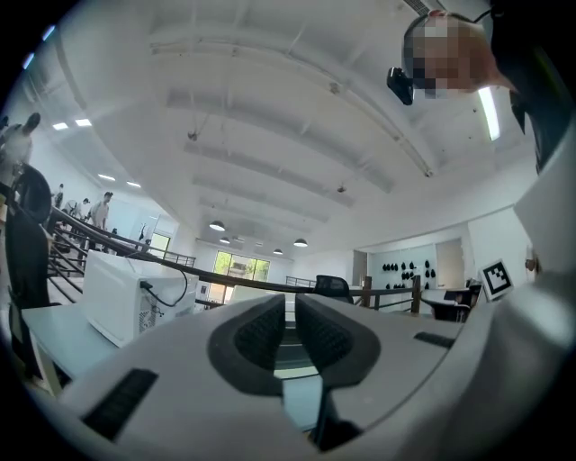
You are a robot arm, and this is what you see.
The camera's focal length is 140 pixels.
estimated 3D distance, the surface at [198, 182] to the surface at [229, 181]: 114.0 cm.
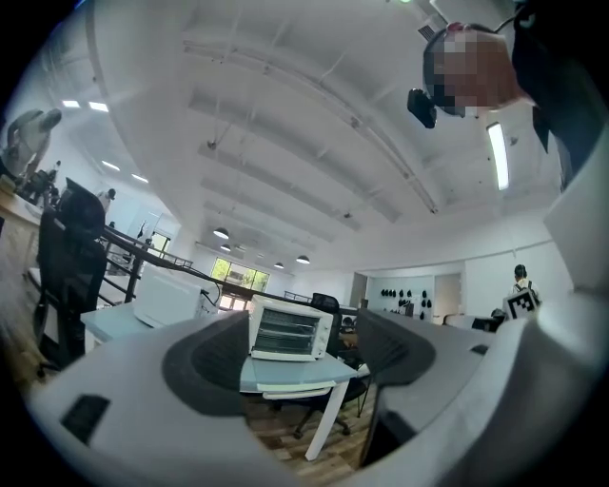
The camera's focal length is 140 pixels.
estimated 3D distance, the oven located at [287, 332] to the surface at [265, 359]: 16.7 cm.
